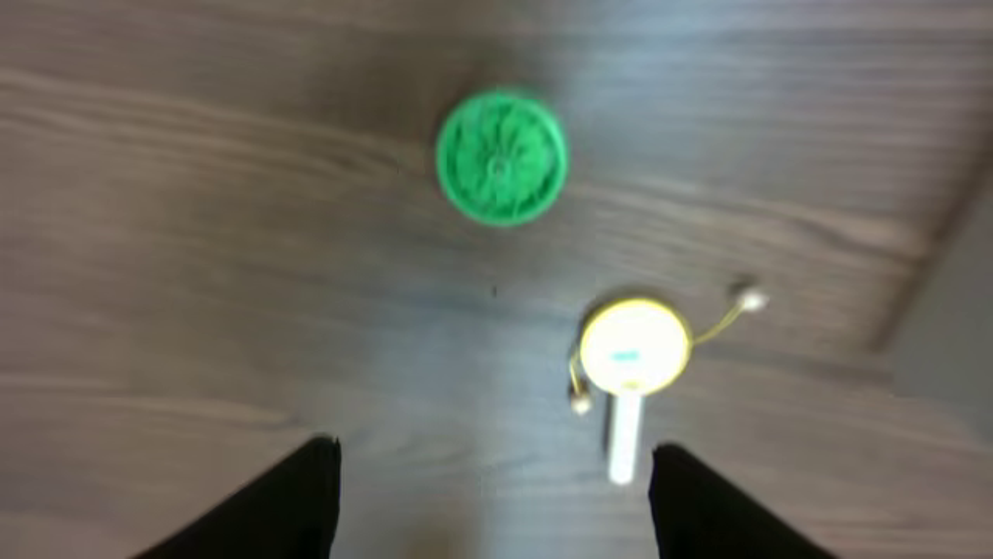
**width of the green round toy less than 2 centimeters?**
no

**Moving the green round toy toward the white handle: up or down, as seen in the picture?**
down

